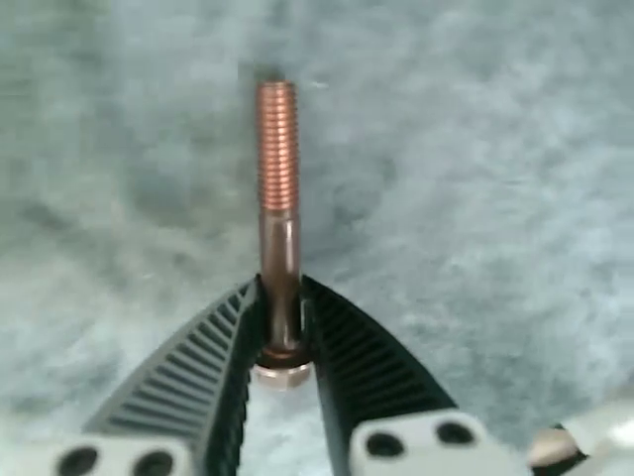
the surface at (158, 143) camera distance:
0.124 m
the surface at (41, 335) z-depth:
0.146 m
distance the surface at (338, 226) to the surface at (75, 183):
0.078 m
more distant: the surface at (75, 183) or the surface at (338, 226):
the surface at (338, 226)
lens-to-surface at (101, 131) distance:
0.120 m
nearest to cam (the surface at (362, 369)|the surface at (105, 147)):
the surface at (362, 369)
Euclidean distance the surface at (158, 143) to the surface at (105, 147):
0.014 m
